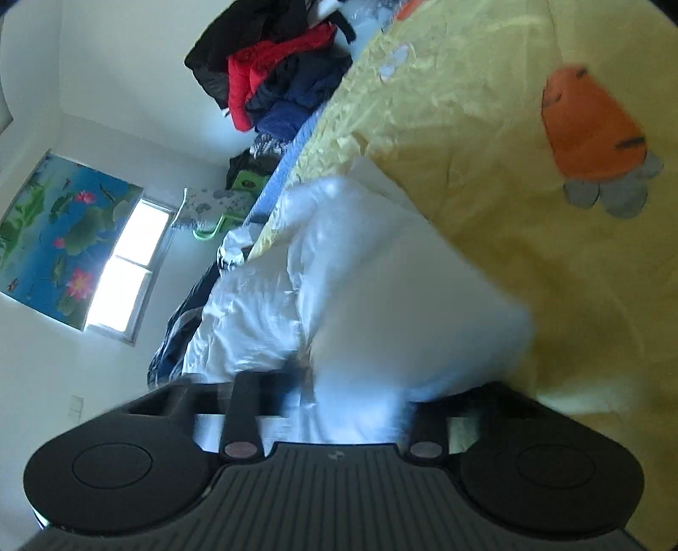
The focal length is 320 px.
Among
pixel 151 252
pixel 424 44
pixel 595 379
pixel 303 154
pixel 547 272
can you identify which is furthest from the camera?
pixel 151 252

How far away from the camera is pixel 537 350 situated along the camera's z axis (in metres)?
0.096

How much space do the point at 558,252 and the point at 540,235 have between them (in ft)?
0.041

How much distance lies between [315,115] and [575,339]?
1.851 ft

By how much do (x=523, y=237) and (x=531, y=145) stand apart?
5.0 cm

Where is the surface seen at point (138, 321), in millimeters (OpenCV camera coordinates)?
(-1350, 249, 1855)

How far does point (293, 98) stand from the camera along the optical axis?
1.156 meters

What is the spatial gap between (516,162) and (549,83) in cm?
5.4

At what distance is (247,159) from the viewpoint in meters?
2.283

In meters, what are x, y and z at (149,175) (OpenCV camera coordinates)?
(-1.554, -0.919, 2.203)

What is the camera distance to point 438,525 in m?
0.039

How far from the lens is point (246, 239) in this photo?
0.728 metres

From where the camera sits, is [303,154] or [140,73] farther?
[140,73]

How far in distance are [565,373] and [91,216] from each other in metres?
2.672

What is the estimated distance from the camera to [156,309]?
76.58 inches

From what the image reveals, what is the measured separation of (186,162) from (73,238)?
3.912 ft

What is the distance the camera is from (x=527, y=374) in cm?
9.2

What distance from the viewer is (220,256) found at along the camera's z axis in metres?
0.795

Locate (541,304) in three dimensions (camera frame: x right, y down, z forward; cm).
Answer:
(7.8, 0.7, 10.1)

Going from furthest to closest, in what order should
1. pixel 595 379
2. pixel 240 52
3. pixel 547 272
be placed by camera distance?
1. pixel 240 52
2. pixel 547 272
3. pixel 595 379

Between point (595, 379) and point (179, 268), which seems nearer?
point (595, 379)

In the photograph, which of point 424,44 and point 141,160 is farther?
point 141,160

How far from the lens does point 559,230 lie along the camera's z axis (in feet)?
0.329
